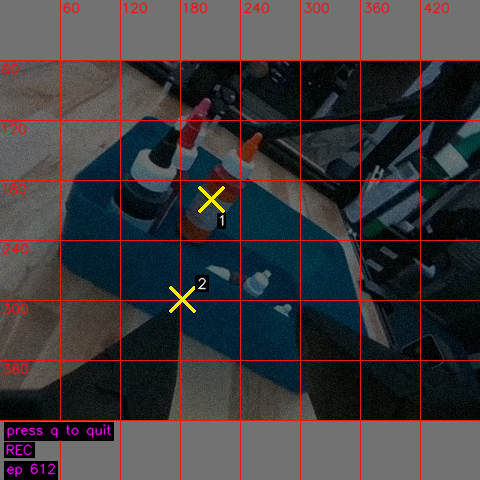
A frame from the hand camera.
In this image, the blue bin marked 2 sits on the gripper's left.
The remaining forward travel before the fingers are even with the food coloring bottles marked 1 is 24 centimetres.
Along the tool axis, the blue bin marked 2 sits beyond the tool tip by 14 centimetres.
